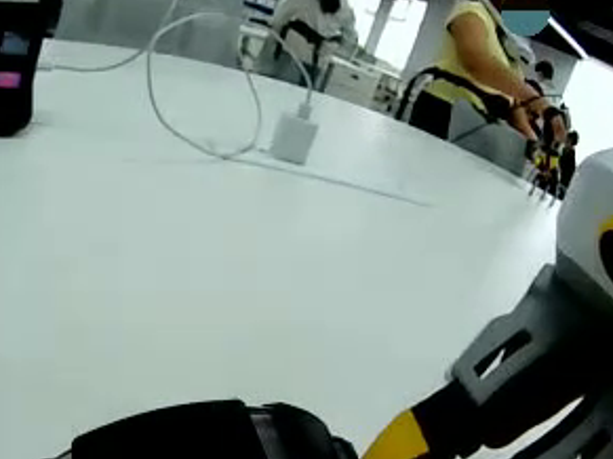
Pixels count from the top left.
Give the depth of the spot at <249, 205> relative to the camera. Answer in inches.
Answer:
~15.5 inches
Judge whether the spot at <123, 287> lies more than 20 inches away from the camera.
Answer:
no
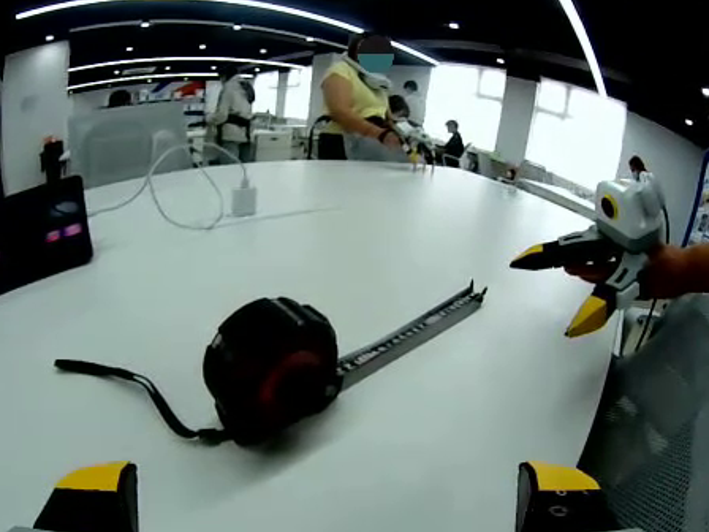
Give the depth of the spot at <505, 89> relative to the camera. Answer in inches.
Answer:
~189.9 inches
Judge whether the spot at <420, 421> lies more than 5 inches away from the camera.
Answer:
yes
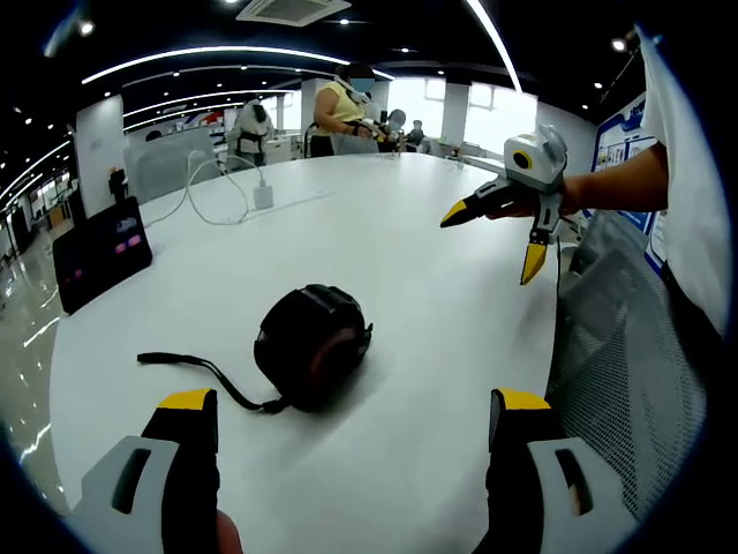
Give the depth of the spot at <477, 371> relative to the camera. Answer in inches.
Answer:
~8.6 inches
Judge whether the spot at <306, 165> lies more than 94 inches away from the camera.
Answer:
no
